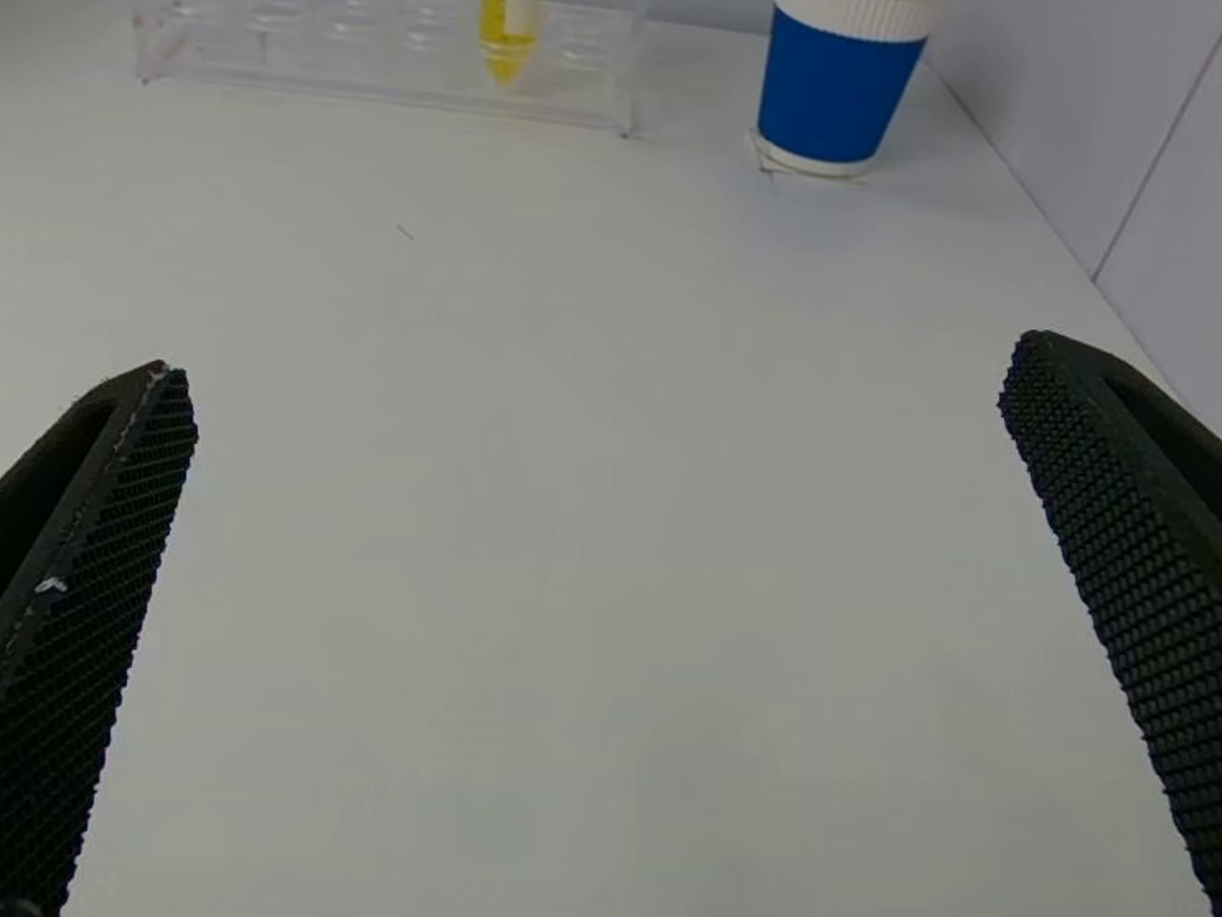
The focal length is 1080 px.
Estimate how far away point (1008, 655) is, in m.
0.29
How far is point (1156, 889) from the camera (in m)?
0.24
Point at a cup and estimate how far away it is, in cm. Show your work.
Pixel: (855, 23)
Edges: (768, 46), (912, 68)
Span in pixels = √((912 − 768)² + (68 − 46)²) = 146 px
Real span ≈ 6.3 cm
Distance from the camera = focal length × real span / span in pixels = 1080 × 6.3 / 146 = 46.6 cm
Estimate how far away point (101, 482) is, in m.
0.10
